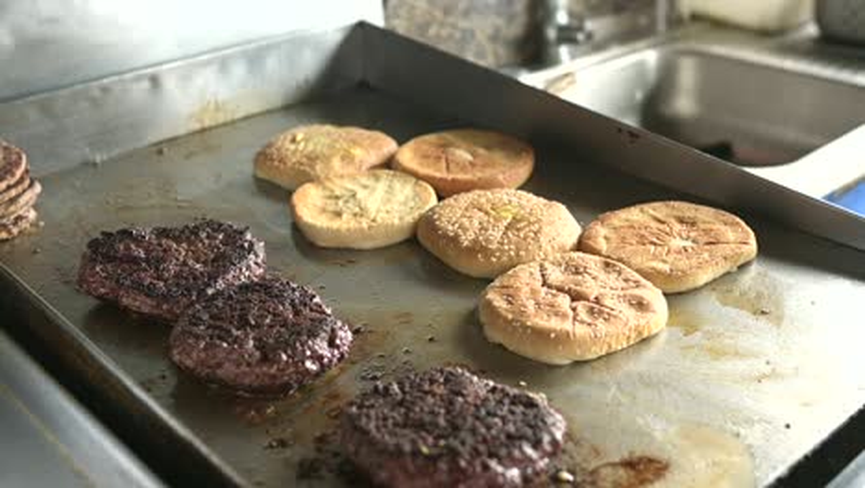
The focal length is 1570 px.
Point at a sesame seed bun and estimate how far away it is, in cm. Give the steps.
Location: (572, 309)
Edges: (479, 313), (666, 305)
Span in pixels = √((666 − 479)² + (313 − 305)²) = 187 px
True span ≈ 10.6 cm
Depth = focal length × true span ÷ span in pixels = 1570 × 10.6 ÷ 187 = 89.0 cm
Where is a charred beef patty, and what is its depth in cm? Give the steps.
Location: (169, 265)
Edges: (78, 278), (263, 254)
Span in pixels = √((263 − 78)² + (278 − 254)²) = 187 px
True span ≈ 10.9 cm
Depth = focal length × true span ÷ span in pixels = 1570 × 10.9 ÷ 187 = 91.5 cm
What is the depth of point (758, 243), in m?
0.986
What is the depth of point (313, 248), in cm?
100.0
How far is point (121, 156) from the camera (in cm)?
111.9
